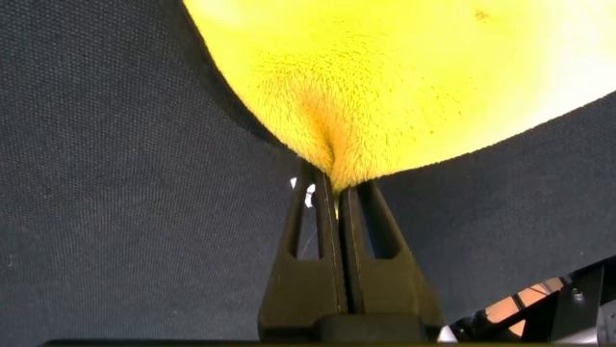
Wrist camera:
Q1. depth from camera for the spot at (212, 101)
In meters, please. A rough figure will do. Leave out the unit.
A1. 0.16

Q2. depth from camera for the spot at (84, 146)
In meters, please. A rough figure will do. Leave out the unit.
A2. 0.17

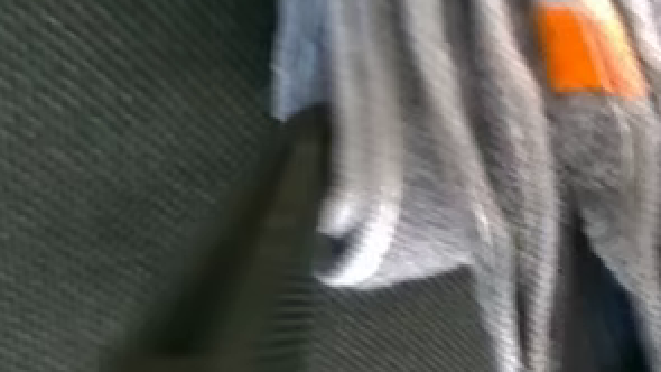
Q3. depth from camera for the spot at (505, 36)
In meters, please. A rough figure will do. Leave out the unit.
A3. 0.11

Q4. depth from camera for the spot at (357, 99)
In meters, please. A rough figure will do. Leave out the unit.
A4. 0.11

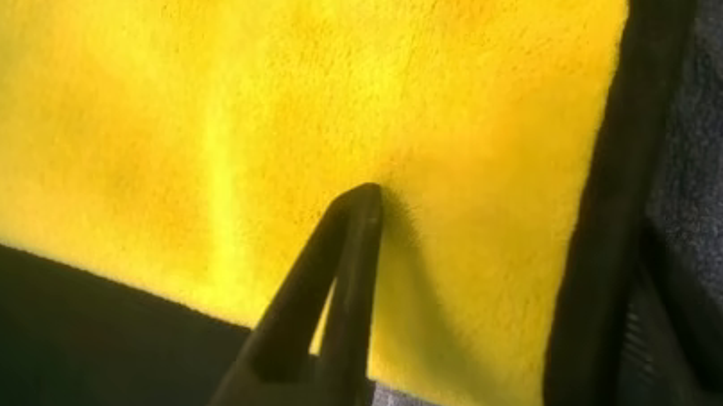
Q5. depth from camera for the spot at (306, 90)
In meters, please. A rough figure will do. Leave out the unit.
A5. 0.16

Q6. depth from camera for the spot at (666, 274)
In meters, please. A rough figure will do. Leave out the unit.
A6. 0.10

